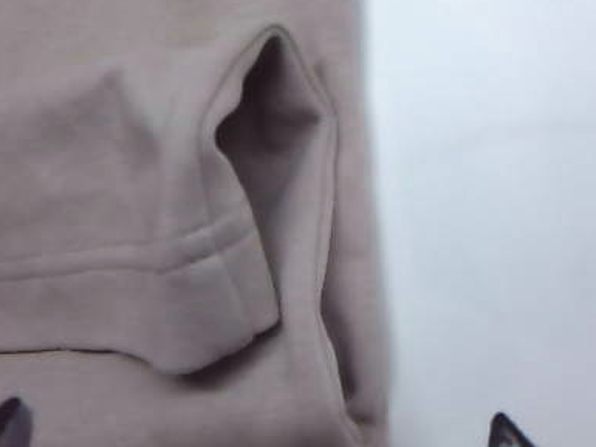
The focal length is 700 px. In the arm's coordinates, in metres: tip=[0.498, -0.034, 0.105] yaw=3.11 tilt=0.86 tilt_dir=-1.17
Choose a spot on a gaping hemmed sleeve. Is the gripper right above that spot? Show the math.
Gaping hemmed sleeve: pixel (260, 136)
Going straight down, the gripper lands at: (409, 380)
Error right in the image ≈ -0.033 m
Error up in the image ≈ 0.053 m
Image right, in the arm's axes = (cos(yaw), sin(yaw)) = (cos(3.11), sin(3.11)) = (-1.000, 0.032)
Image up, in the arm's axes = (-sin(yaw), cos(yaw)) = (-0.032, -1.000)
Move = error right · image right + error up · image up = -0.033 · (-1.000, 0.032) + 0.053 · (-0.032, -1.000) = (0.031, -0.054) m
Goal = tip + move = (0.498, -0.034) + (0.031, -0.054) = (0.529, -0.088) m
Length of the move = √(0.031² + (-0.054)²) = 0.062 m
Lined up (within 0.02 m)? 0.062 ≥ 0.02, so no
